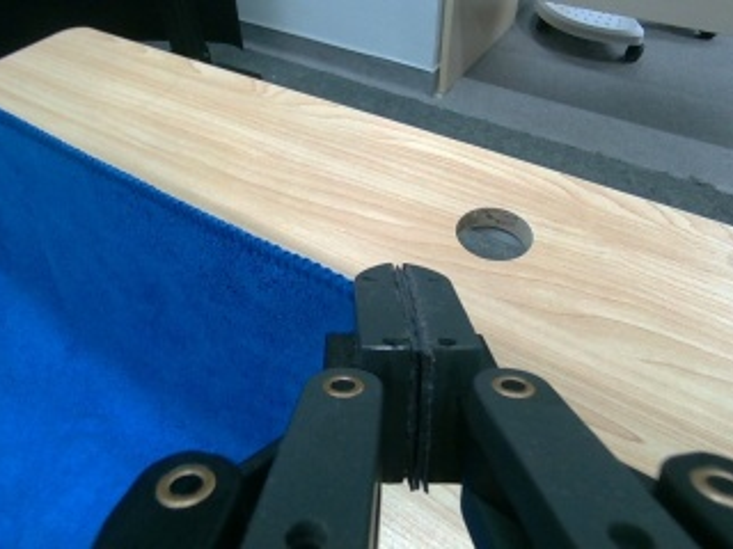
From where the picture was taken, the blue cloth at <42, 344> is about twenty-seven centimetres away.
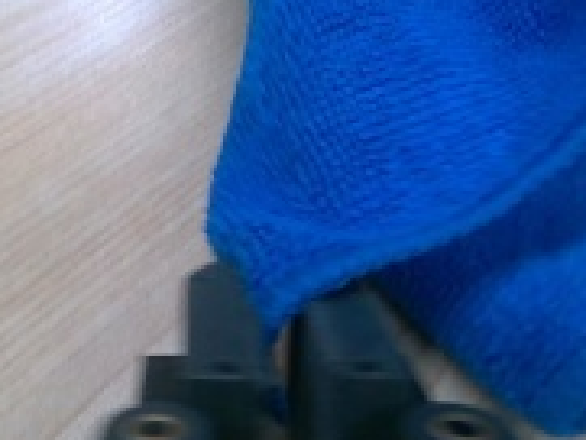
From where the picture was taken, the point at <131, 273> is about thirteen centimetres away.
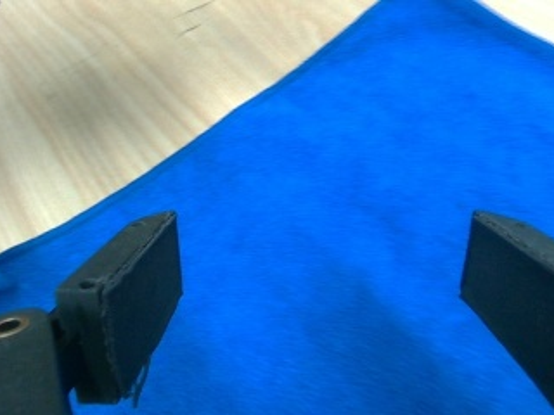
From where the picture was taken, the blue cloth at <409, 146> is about nineteen centimetres away.
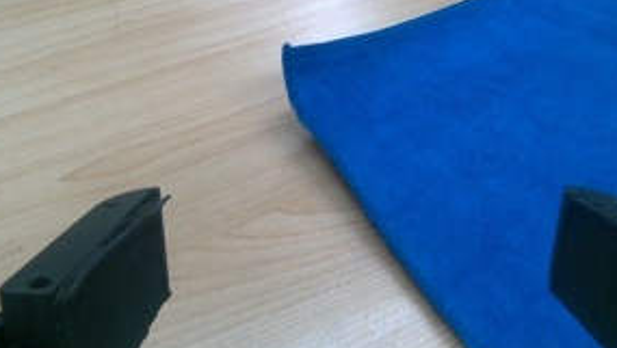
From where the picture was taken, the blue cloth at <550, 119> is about twenty-three centimetres away.
